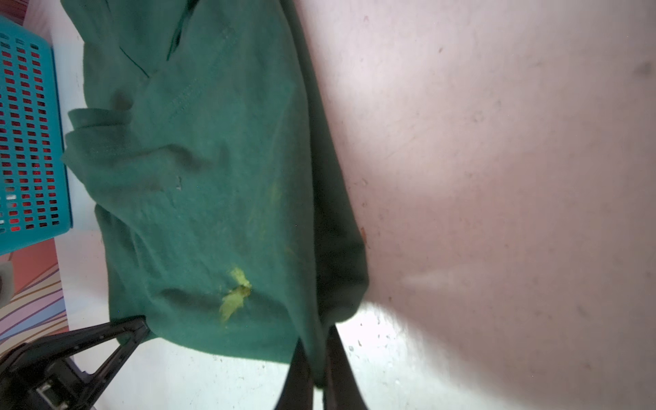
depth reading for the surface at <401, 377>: 0.103 metres
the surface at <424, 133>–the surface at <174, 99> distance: 0.150 metres
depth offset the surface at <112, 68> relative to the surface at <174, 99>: 0.049 metres
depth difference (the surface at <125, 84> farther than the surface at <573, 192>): 0.120 metres
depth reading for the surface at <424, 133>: 0.087 metres
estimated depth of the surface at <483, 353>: 0.085 metres
